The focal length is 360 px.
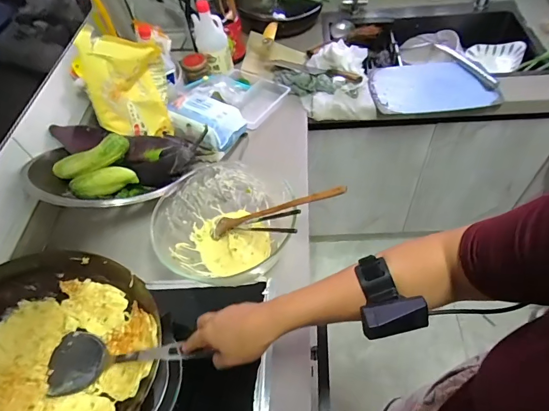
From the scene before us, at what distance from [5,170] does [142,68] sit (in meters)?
0.343

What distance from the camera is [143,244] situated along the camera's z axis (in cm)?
80.6

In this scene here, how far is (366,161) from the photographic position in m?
1.164

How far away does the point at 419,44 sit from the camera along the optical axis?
1178 millimetres

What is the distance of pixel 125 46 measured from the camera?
31.02 inches

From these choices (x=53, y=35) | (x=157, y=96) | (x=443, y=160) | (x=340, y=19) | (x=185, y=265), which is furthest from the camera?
(x=340, y=19)

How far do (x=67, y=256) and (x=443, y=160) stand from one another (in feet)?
3.501

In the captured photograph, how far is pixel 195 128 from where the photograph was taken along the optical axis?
35.75 inches

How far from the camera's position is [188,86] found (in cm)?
98.5

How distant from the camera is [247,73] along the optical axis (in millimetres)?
1131

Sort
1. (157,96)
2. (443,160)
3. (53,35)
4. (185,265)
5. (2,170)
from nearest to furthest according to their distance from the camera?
(185,265) < (2,170) < (157,96) < (53,35) < (443,160)

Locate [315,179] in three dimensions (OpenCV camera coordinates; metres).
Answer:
(0.138, -0.086, 1.208)

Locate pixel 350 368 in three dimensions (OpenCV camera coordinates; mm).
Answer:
(292, 623, 1328)

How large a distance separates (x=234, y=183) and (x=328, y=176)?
517mm

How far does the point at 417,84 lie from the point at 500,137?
1.043 feet

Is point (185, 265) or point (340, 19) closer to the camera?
point (185, 265)

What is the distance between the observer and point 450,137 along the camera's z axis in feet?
3.581

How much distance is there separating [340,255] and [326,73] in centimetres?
85.5

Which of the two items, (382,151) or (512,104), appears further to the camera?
(382,151)

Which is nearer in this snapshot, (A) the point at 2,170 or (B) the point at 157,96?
(A) the point at 2,170

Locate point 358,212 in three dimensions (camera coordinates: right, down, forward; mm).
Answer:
(321, 29, 1351)

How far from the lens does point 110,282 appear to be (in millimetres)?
617

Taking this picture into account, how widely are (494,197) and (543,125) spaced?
0.296m
